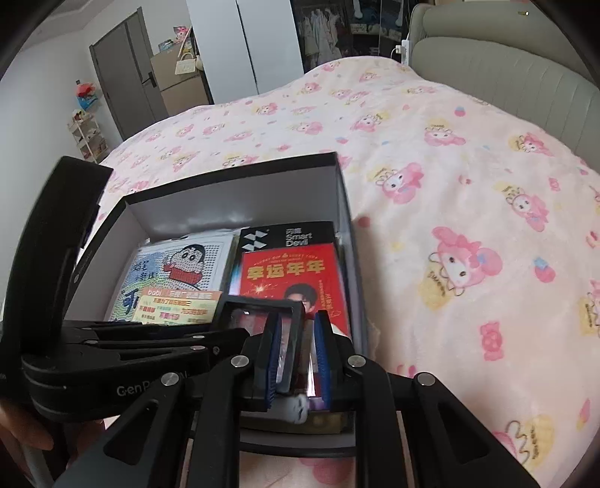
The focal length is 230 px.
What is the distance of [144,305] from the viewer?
0.208m

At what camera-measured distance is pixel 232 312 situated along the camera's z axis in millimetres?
185

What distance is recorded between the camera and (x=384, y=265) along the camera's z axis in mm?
221

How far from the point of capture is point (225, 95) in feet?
4.935

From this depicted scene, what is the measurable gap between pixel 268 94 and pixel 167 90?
1482 mm

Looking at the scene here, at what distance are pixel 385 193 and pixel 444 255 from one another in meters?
0.124

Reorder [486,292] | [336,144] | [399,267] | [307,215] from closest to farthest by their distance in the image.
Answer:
1. [486,292]
2. [399,267]
3. [307,215]
4. [336,144]

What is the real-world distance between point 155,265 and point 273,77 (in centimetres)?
182.0

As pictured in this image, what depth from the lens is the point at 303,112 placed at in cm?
62.2

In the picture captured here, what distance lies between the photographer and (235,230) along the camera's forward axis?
0.276m

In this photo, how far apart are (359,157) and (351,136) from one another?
0.321ft

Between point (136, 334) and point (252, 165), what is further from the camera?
point (252, 165)

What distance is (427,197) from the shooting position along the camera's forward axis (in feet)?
0.805

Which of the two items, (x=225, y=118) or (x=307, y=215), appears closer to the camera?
(x=307, y=215)

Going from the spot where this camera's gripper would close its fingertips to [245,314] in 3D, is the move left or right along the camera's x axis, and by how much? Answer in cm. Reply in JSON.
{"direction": "left", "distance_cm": 4.3}

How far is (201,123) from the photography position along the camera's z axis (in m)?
0.720

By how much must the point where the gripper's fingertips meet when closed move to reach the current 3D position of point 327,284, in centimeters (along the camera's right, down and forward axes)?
(2.5, -1.3, 6.6)

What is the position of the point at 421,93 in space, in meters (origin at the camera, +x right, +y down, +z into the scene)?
(0.296, -0.388, 0.387)

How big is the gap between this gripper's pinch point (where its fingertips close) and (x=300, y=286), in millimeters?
68

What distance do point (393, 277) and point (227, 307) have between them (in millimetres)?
154

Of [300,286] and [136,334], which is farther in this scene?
[300,286]

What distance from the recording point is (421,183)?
263mm

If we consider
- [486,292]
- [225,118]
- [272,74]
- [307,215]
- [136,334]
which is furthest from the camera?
[272,74]

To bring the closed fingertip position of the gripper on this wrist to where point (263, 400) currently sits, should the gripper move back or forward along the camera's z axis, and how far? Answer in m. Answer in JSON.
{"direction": "back", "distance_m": 0.068}

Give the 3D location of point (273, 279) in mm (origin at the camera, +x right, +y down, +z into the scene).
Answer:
(-20, 20, 204)

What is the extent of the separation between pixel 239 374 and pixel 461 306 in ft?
0.591

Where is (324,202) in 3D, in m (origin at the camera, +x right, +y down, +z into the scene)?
(0.032, -0.060, 0.252)
